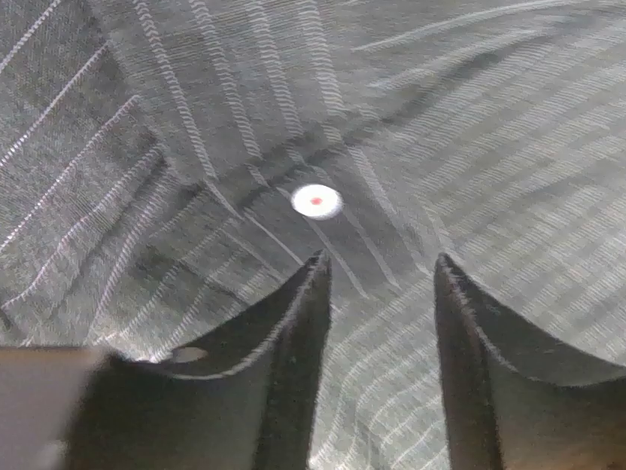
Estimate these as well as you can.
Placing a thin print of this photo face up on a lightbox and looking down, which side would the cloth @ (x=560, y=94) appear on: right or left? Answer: right
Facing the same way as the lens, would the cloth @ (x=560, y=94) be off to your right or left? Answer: right
